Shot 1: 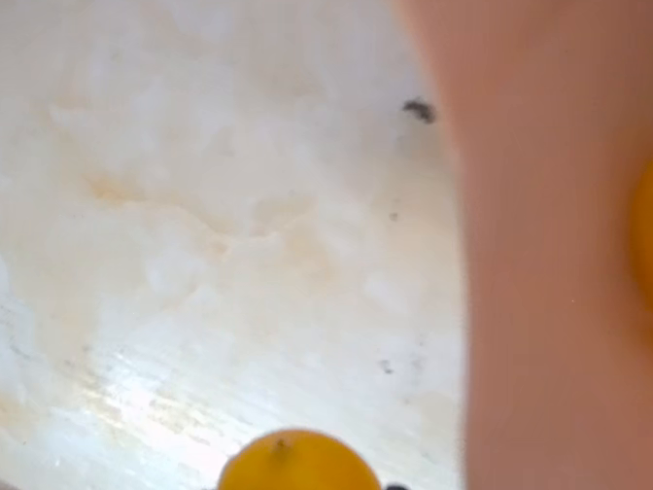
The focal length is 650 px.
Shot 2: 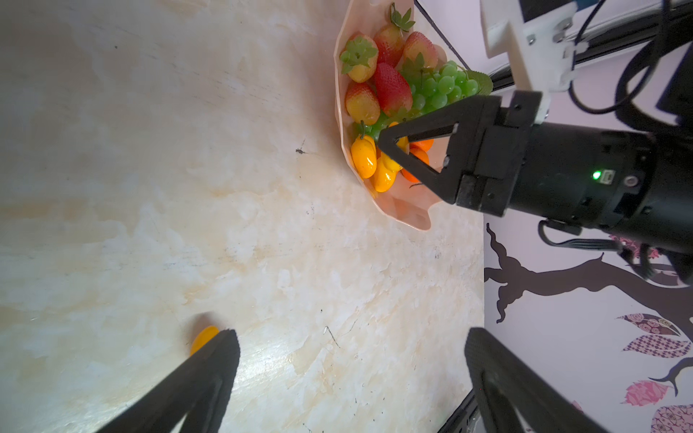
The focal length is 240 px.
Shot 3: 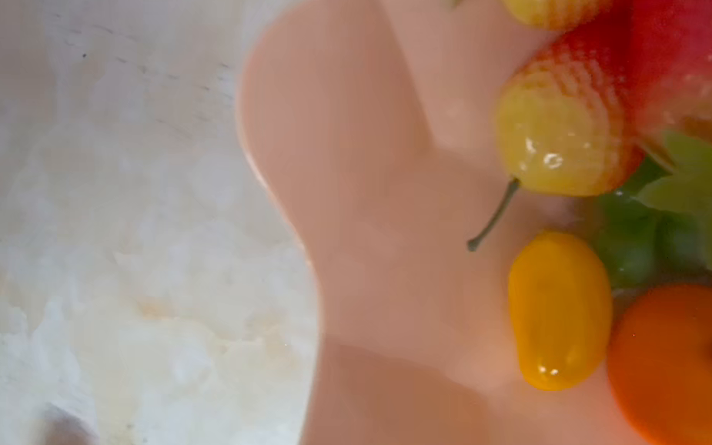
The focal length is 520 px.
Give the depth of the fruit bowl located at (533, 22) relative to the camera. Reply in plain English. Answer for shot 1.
Estimated at 104 mm.

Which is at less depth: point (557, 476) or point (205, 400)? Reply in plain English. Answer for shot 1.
The nearer one is point (557, 476).

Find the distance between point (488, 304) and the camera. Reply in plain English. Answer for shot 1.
Point (488, 304) sits about 102 mm away.

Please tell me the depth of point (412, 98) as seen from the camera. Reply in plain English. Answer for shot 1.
Looks like 153 mm.

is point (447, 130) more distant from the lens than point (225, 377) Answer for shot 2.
Yes

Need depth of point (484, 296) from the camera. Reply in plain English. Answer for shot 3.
It's about 146 mm away.

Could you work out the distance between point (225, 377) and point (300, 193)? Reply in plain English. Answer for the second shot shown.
About 170 mm apart.

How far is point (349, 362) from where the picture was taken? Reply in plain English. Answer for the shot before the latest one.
Around 285 mm.

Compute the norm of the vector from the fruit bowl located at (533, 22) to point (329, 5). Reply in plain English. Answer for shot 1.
Approximately 63 mm.

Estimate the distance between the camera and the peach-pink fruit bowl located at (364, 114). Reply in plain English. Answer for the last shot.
137 mm, roughly.

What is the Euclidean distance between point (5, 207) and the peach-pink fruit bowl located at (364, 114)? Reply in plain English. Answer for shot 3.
~185 mm

